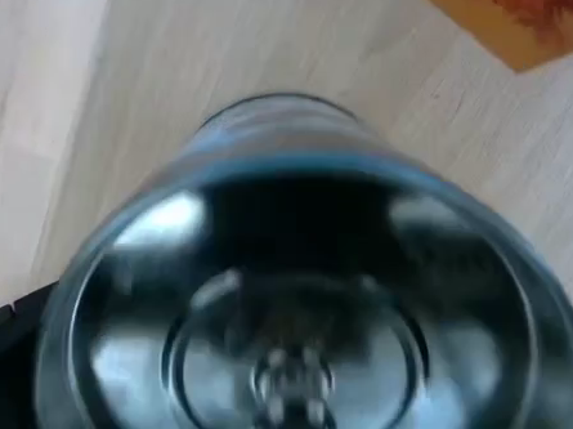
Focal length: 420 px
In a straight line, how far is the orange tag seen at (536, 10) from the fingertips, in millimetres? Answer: The Euclidean distance from the gripper fingertips to the orange tag seen at (536, 10) is 76 mm.
